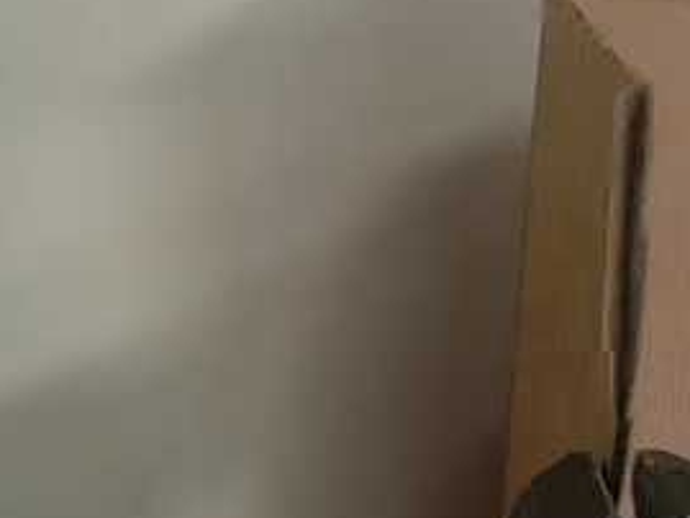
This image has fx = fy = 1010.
**Is it point (73,350) or point (219,47) that's farther from the camera? Reply in plain English.**
Point (219,47) is more distant.

**Is it point (139,450) or point (614,260) that's farther from the camera? Reply in plain English.**
Point (139,450) is more distant.

**How far would I have to move to get from point (239,385) to point (219,47) in a straight line? Reply in plain English.**
That's roughly 4 cm.

**From this vantage point, how far off is point (152,32)? Reply in plain English.**
It's about 13 cm away.

**Along the viewing direction, how far away is point (183,262)? Reply in plain English.**
Maybe 13 cm.

